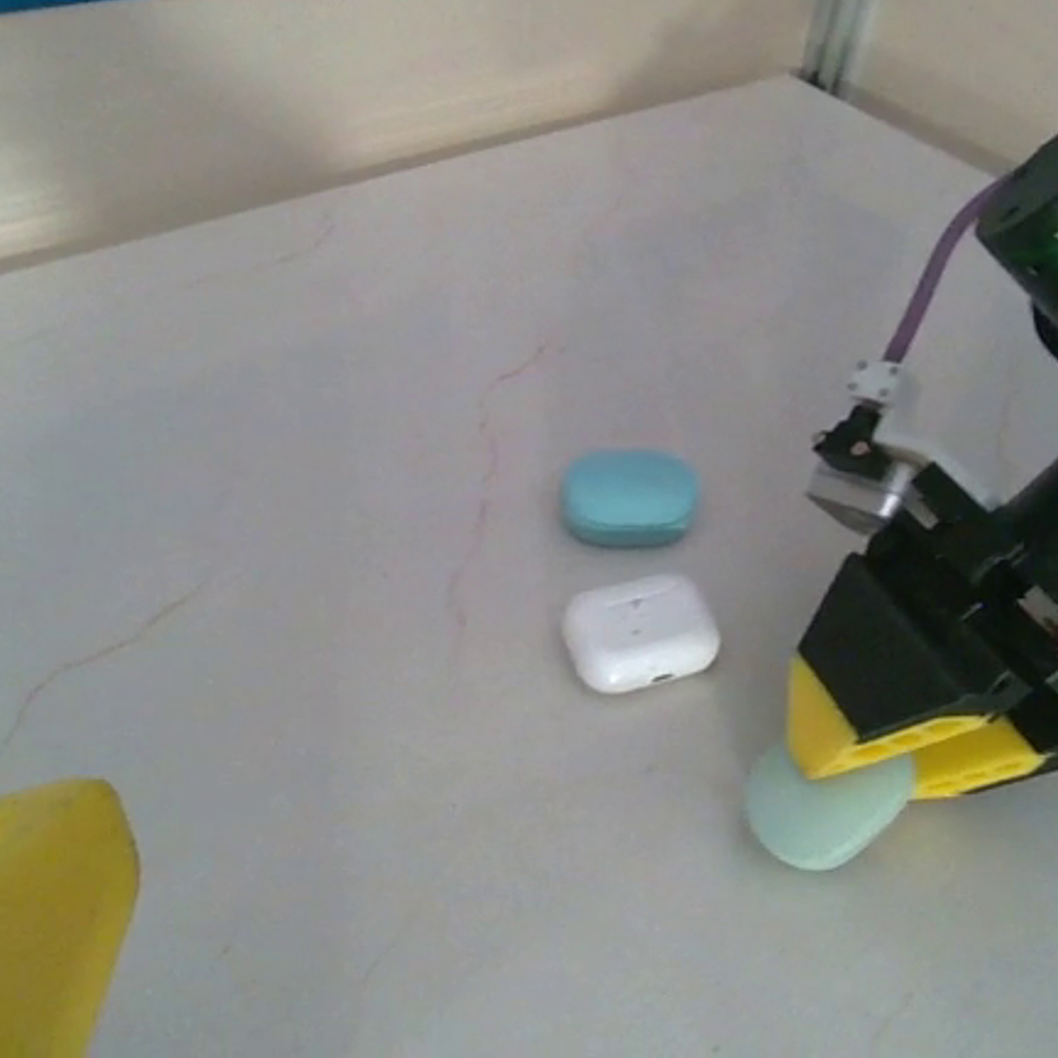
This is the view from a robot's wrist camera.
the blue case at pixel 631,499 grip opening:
2 inches
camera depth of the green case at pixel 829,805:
12 inches
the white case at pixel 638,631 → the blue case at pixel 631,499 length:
3 inches
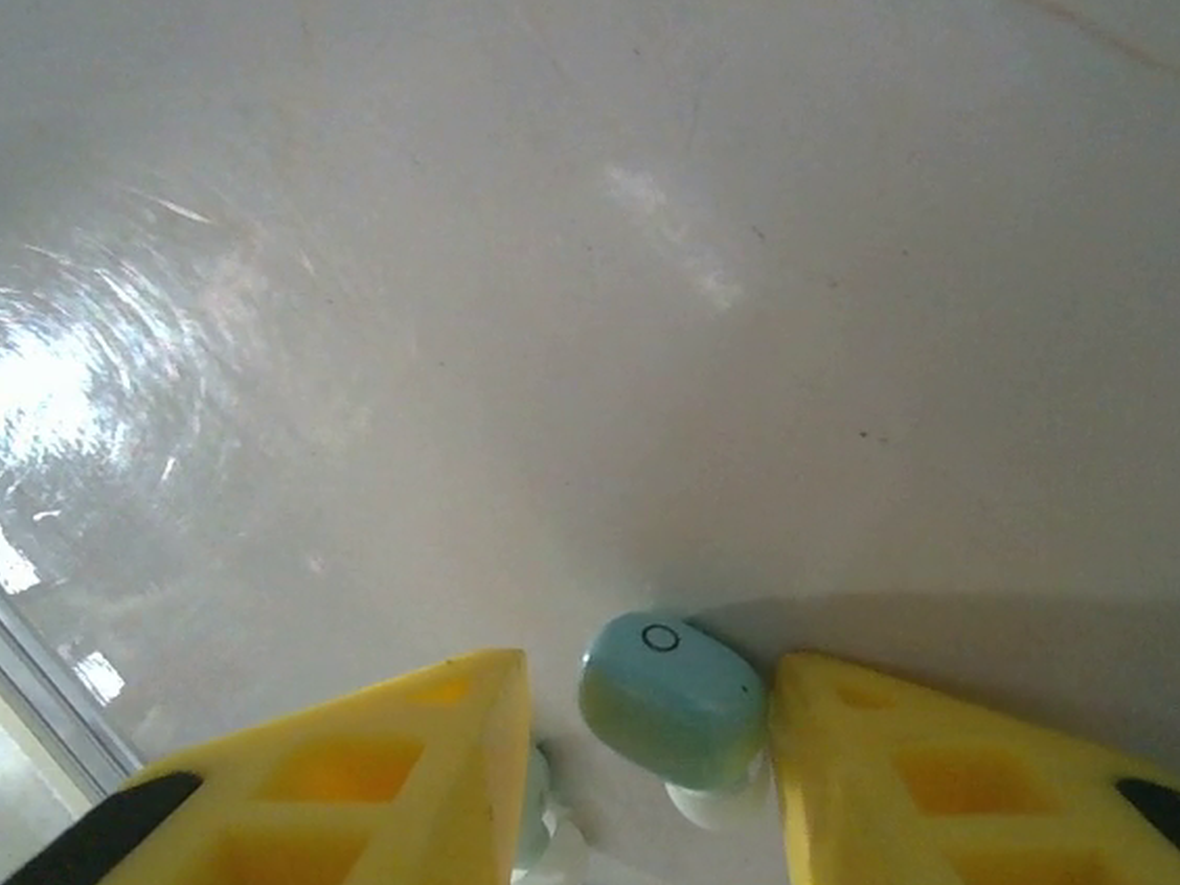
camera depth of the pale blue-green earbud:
3 inches
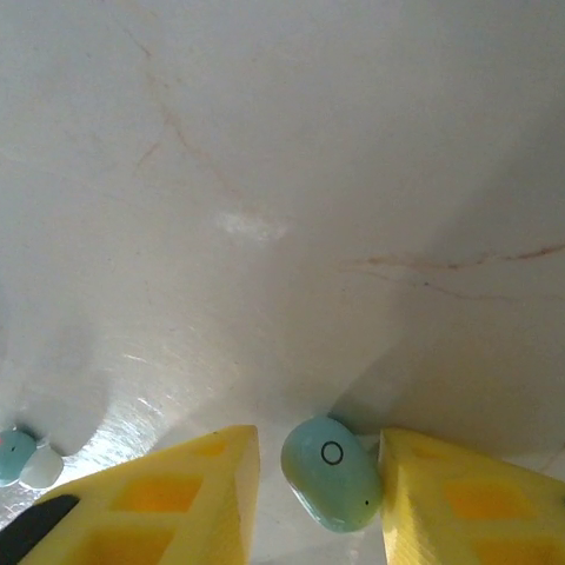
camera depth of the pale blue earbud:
3 inches
